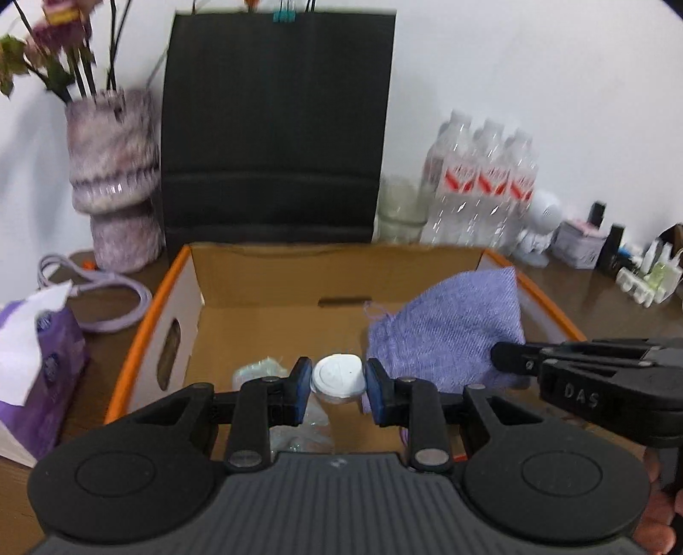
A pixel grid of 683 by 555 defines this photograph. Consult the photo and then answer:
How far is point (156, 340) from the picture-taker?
0.190m

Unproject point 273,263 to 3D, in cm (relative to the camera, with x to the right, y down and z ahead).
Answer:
(-6.5, -2.4, 30.8)

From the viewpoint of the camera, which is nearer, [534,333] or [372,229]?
[534,333]

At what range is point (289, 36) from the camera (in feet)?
0.857

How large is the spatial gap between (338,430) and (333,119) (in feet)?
0.978

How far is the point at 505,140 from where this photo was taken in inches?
17.71

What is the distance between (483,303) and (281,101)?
279 millimetres

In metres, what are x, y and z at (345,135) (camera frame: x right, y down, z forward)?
(0.006, -0.164, 0.318)

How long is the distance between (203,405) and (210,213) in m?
0.307

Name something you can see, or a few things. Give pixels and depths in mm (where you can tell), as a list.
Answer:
- tissue pack [39,372]
- open cardboard box [179,295]: 248 mm
- white-capped bottle [338,376]: 134 mm
- pouch [448,337]: 220 mm

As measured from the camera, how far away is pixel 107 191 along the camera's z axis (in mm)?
290

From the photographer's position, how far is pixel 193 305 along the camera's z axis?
0.924ft

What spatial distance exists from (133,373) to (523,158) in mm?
568

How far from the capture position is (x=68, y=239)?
41.5cm

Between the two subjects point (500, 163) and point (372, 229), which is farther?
point (500, 163)

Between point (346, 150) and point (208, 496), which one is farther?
point (346, 150)

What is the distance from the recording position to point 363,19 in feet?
0.814

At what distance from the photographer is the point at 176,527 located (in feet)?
0.118
